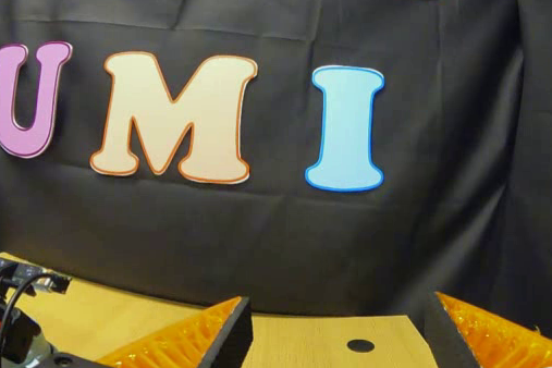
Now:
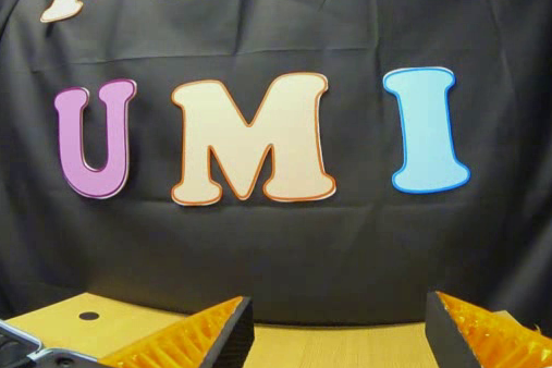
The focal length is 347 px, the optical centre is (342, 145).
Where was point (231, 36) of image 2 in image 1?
[173, 11]
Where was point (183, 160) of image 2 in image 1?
[106, 128]
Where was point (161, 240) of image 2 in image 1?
[76, 206]
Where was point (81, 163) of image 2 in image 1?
[10, 121]
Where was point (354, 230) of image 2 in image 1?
[262, 219]
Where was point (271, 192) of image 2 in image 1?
[186, 170]
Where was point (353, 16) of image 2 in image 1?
[296, 7]
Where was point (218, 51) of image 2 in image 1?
[157, 24]
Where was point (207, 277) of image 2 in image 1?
[115, 249]
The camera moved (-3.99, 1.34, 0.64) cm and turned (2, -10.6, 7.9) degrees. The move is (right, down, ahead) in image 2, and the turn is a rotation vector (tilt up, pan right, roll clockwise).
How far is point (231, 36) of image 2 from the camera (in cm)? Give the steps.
In image 1: (173, 11)
Lens distortion: too large to triangulate
Estimated depth ≈ 77.4 cm
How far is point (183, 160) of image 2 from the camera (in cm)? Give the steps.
In image 1: (106, 128)
Lens distortion: too large to triangulate
Estimated depth ≈ 72.0 cm
